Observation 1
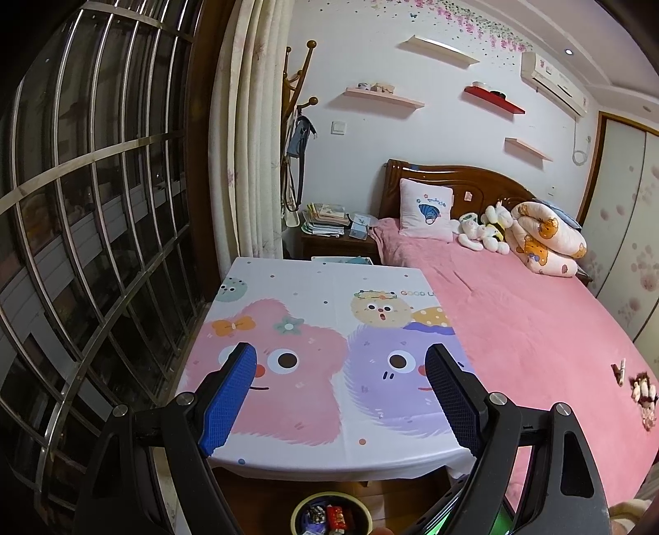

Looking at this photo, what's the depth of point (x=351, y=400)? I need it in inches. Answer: 17.7 inches or so.
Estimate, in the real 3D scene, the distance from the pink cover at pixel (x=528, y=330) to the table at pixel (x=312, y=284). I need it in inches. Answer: Somewhere around 37.1 inches.
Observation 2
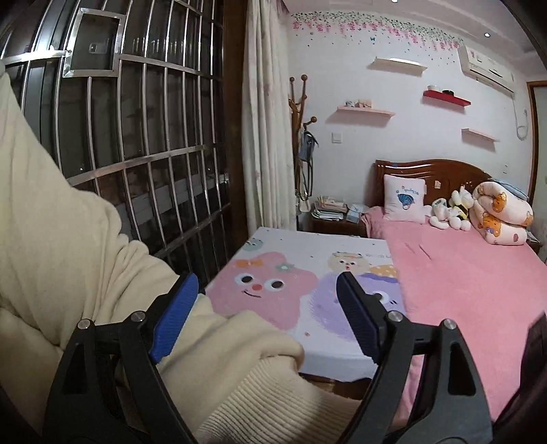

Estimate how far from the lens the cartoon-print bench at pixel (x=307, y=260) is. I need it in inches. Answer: Roughly 31.0 inches from the viewpoint.
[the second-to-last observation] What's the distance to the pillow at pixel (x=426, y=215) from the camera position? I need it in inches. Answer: Somewhere near 56.2 inches.
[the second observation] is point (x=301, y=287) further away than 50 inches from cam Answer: nope
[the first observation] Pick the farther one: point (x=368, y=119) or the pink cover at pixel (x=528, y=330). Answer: Point (x=368, y=119) is deeper.
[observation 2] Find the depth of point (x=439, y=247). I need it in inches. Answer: Its depth is about 37.7 inches.
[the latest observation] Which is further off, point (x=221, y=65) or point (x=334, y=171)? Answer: My answer is point (x=334, y=171).
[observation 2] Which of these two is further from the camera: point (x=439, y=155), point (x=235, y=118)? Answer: Point (x=439, y=155) is the farther one.
